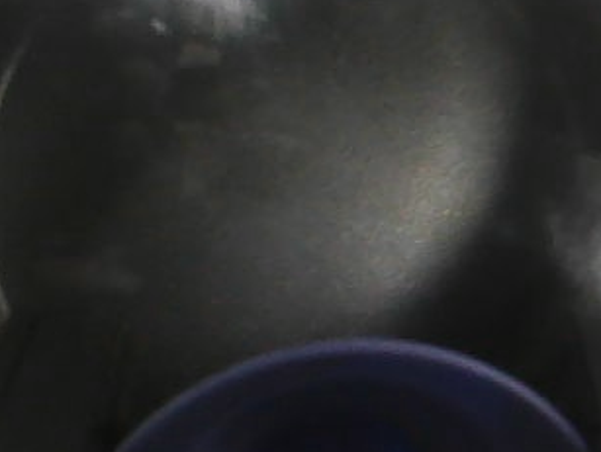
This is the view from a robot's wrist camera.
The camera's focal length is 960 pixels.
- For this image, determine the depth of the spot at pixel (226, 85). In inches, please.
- 8 in
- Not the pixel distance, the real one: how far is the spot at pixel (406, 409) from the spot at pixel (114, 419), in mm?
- 31 mm
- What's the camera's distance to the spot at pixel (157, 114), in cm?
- 21 cm
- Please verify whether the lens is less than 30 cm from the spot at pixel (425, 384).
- yes
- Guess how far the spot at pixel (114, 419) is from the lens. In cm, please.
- 10 cm
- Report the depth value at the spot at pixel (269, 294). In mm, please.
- 228 mm
